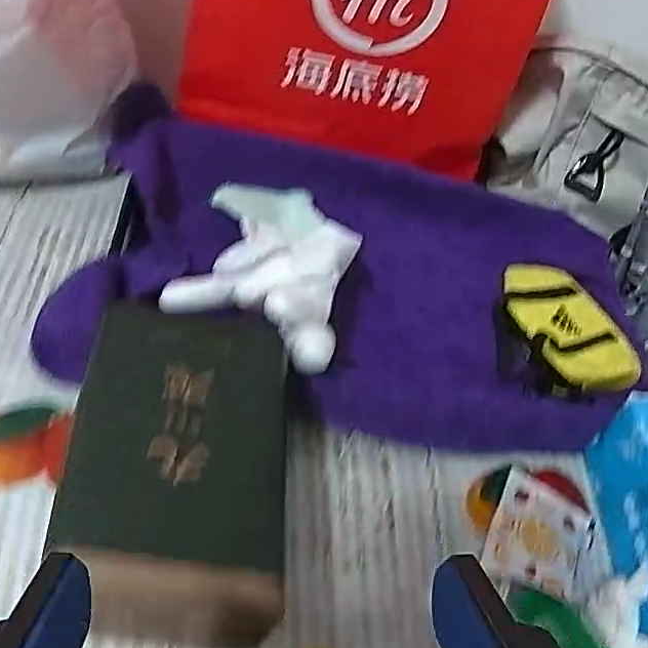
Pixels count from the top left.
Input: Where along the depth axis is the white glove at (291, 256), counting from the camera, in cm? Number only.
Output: 31.1
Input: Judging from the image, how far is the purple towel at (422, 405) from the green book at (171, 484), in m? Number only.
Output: 0.142
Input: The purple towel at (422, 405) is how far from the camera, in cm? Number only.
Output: 29.5
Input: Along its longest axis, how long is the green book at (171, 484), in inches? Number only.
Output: 5.0
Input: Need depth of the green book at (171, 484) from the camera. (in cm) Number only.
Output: 20.6
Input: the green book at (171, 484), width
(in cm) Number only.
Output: 7.4
